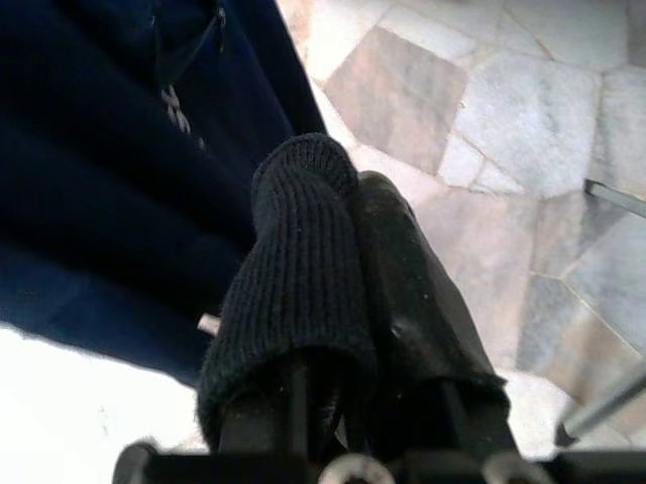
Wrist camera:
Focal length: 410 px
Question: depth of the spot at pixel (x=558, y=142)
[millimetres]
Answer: 821 mm.

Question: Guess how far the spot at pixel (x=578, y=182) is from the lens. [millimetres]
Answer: 798 mm.

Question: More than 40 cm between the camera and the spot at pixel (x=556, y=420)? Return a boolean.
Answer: True

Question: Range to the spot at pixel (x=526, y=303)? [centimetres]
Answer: 72.9 cm.

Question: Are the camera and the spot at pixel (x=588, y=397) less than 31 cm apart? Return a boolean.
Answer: False

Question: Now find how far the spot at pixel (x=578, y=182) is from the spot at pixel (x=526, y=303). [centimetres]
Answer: 27.2 cm.

